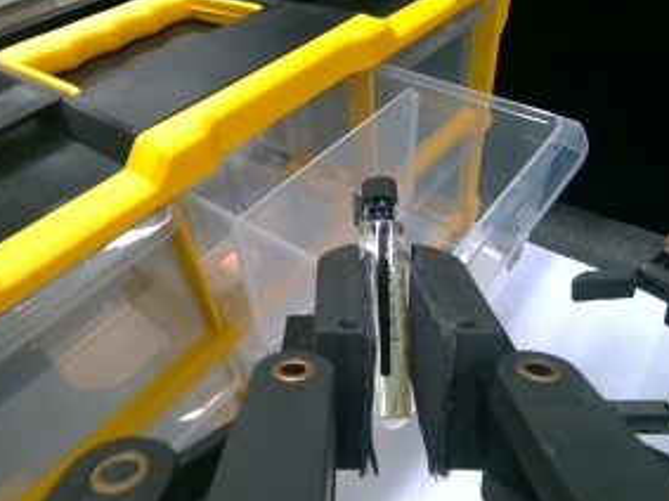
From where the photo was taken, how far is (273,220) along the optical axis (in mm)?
191

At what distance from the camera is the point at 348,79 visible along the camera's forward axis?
0.825 ft

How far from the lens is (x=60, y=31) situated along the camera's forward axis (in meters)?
0.259

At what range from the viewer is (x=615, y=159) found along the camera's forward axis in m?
1.167

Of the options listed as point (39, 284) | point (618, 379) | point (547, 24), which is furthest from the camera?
point (547, 24)

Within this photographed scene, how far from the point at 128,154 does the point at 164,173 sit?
0.056 feet

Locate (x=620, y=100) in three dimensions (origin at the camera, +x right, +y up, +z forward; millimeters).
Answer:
(605, 317, 1085)

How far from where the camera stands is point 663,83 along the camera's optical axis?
1.023m

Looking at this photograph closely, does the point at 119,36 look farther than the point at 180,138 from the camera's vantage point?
Yes

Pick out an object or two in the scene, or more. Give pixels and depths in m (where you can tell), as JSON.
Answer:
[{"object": "open drawer", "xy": [471, 142], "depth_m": 0.233}, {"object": "glass vial", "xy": [384, 320]}]

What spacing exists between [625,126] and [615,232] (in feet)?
1.108

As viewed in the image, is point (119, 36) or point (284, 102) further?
point (119, 36)

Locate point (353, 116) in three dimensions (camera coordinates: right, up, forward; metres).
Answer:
(0.010, 0.069, 0.268)

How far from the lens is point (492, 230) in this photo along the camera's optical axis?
16.7 cm

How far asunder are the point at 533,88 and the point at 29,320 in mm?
1212

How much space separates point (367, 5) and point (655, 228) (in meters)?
1.229

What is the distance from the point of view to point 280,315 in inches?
7.85

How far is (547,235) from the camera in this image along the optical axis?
53.82 inches
